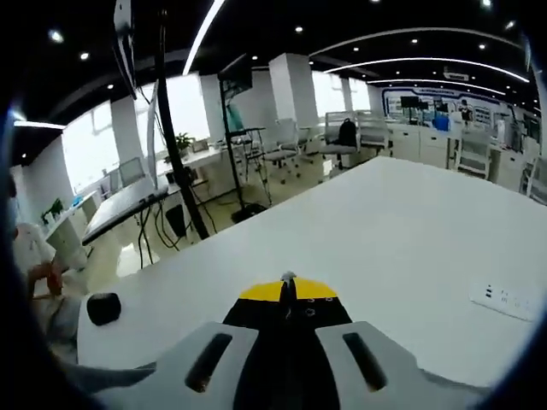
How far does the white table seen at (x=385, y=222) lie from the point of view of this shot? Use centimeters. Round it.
32

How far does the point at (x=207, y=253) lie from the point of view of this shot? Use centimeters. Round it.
32

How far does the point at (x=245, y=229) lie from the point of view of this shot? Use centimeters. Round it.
38

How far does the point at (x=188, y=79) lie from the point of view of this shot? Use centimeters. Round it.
321

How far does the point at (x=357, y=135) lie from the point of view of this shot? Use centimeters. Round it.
204

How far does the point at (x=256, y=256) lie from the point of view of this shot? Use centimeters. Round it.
29

